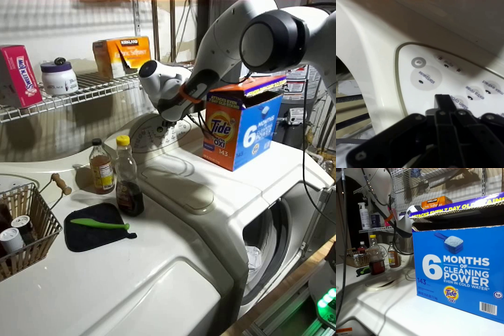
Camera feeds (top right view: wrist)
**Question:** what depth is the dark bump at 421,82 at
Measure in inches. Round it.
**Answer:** About 8 inches from the camera.

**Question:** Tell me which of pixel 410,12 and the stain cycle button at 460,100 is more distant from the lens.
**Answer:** pixel 410,12

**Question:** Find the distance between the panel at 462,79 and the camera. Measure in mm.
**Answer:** Estimated at 202 millimetres.

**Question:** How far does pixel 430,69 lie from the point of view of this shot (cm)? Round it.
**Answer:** Pixel 430,69 sits about 21 centimetres away.

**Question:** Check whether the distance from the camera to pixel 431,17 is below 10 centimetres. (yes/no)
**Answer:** No

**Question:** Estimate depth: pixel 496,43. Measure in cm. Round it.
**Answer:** Around 23 centimetres.

